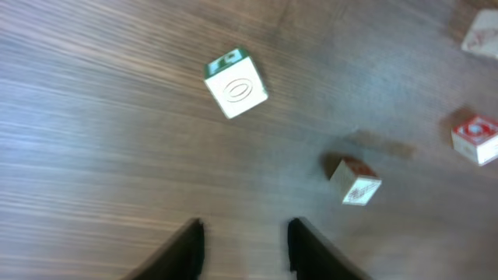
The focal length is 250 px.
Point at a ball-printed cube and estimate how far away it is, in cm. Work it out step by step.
Location: (232, 81)
Edge pixels: (213, 94), (257, 70)
Size in the image = √((257 − 213)² + (94 − 70)²) = 50 px
Physical size ≈ 3.0 cm
Depth = focal length × physical size / size in the image = 250 × 3.0 / 50 = 15.0 cm
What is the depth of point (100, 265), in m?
0.263
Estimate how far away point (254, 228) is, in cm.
27.7
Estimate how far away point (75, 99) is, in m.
0.168
